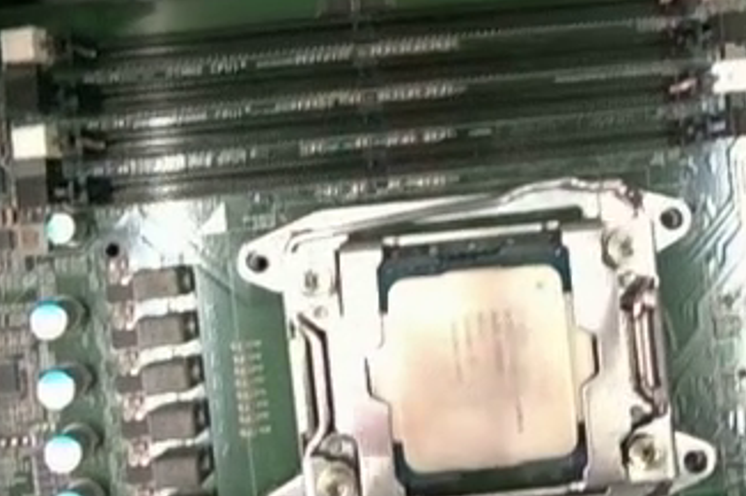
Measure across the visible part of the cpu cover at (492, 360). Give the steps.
True span ≈ 8.2 cm
Endpoints: (293, 384), (663, 341)
Apparent span = √((663 - 293)² + (384 - 341)²) = 372 px
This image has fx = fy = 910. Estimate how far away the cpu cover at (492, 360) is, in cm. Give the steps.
Depth = focal length × true span / apparent span = 910 × 8.2 / 372 = 20.1 cm
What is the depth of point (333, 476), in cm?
19.8
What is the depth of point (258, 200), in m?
0.204
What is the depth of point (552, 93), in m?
0.206
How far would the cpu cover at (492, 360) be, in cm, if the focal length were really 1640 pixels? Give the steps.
Depth = focal length × true span / apparent span = 1640 × 8.2 / 372 = 36.2 cm
